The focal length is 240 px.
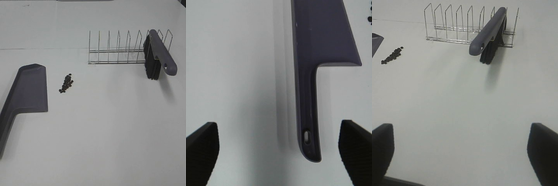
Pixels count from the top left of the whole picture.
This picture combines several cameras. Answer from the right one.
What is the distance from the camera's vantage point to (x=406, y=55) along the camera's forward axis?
2.009ft

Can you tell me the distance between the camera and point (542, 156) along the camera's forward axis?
0.108 metres

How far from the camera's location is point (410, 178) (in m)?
0.349

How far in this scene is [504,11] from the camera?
607mm

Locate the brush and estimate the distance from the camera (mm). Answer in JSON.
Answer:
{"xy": [486, 33], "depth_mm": 460}

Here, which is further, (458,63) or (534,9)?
(534,9)

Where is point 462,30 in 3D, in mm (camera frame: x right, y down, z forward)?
(-9, -190, 721)

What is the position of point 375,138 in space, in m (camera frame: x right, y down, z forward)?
(-0.037, 0.019, 0.097)

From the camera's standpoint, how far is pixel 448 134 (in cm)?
41.4

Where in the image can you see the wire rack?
(453, 27)

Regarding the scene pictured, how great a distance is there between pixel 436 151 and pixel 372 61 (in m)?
0.328

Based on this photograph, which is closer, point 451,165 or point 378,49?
point 451,165

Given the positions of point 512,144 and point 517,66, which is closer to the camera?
point 512,144

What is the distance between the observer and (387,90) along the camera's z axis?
510 millimetres

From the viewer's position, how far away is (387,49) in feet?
2.090

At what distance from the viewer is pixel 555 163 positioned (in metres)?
0.098

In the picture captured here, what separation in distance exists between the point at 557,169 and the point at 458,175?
0.278 m

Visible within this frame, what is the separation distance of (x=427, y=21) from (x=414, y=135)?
1.497 feet

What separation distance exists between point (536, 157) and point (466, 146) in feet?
0.950
